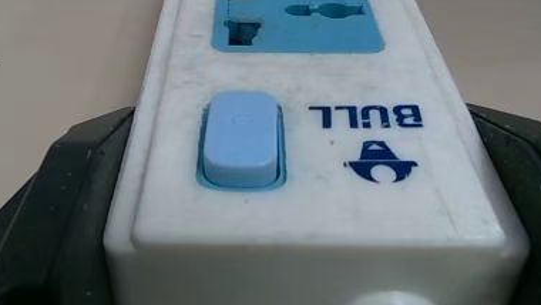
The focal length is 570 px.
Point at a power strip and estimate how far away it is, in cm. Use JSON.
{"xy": [309, 205], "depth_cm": 7.6}
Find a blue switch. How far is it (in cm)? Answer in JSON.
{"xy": [239, 153], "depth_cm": 7.9}
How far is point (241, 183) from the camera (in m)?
0.078
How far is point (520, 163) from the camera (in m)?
0.077
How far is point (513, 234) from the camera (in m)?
0.073
